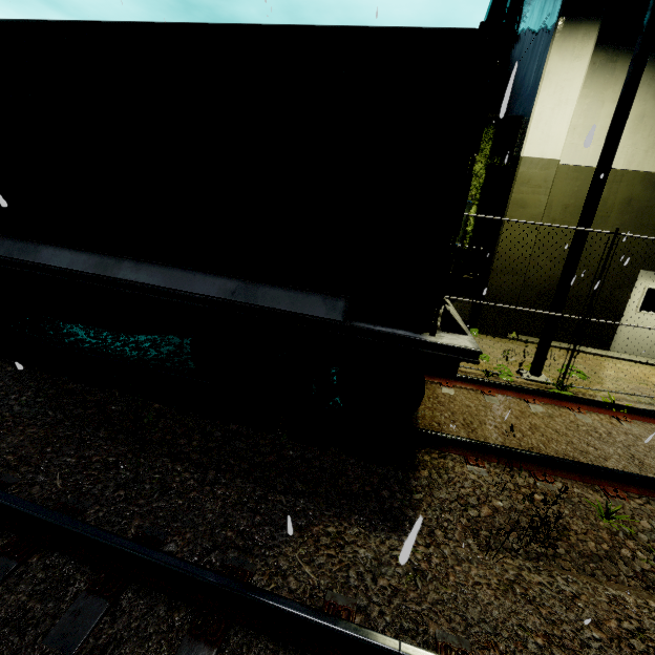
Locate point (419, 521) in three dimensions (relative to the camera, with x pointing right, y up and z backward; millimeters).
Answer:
(183, -386, -673)

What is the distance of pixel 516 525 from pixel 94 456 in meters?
4.11

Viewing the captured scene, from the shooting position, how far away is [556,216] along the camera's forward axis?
382 inches

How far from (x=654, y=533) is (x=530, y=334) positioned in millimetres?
8267

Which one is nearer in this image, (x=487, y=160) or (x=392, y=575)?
(x=392, y=575)

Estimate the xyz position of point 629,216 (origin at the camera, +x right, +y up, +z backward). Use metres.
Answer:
(8.35, 3.07, -9.33)

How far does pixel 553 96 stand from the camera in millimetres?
8648

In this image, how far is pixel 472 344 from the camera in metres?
3.33

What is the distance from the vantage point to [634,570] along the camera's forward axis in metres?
2.92

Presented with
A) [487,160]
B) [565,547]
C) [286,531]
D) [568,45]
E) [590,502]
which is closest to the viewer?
[286,531]

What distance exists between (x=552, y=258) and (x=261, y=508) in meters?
10.7

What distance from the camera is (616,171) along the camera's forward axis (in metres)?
9.14

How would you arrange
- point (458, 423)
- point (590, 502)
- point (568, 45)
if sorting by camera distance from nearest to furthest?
point (590, 502), point (458, 423), point (568, 45)

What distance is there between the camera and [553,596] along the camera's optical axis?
102 inches

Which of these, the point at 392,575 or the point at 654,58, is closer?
the point at 392,575

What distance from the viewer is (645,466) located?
4329 mm

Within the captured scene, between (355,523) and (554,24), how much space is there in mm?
12054

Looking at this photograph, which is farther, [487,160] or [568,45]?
[487,160]

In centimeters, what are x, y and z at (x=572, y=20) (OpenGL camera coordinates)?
(599, 751, -820)

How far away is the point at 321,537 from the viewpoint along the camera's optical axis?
2755 millimetres

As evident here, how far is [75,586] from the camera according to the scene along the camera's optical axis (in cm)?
212

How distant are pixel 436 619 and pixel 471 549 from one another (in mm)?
877

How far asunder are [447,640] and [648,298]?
466 inches
